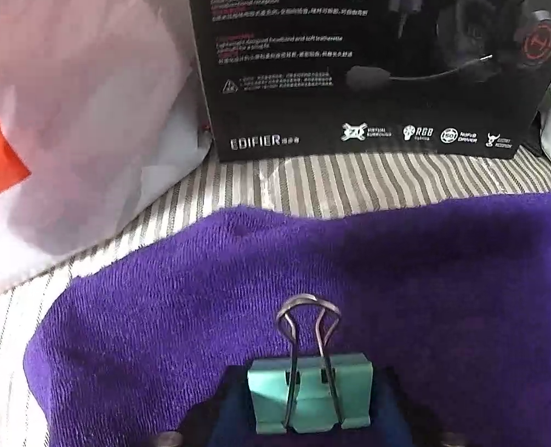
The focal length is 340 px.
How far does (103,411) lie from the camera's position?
95mm

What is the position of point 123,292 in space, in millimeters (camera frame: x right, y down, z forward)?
(-56, 23, 112)

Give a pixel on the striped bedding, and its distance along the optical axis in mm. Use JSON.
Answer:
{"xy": [316, 184], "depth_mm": 187}

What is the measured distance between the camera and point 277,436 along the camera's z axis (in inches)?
3.96

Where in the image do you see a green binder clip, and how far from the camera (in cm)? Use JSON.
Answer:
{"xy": [310, 397], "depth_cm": 9.7}

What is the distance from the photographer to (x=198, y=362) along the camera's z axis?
115mm

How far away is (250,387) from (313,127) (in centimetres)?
14.0

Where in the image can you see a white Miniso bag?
(13, 102)

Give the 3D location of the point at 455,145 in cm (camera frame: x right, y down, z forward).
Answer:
(11.5, -5.6, 19.4)

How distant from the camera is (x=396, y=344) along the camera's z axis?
119 millimetres

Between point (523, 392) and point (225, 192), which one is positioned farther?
point (225, 192)

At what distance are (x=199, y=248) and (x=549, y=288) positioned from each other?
0.166m

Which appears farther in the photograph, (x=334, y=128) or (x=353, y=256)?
(x=334, y=128)

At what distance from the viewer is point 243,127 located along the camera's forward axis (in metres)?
0.181

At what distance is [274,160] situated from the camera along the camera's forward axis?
0.200 metres

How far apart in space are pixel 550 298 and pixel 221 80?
7.74 inches

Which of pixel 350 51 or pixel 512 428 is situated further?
pixel 350 51

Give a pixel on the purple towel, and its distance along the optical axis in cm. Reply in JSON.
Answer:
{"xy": [426, 304], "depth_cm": 12.8}

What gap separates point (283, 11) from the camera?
130 millimetres

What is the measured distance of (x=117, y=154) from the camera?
0.460ft

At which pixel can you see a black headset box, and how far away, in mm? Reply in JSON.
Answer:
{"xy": [371, 30], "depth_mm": 138}

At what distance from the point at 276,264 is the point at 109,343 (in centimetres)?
7.0
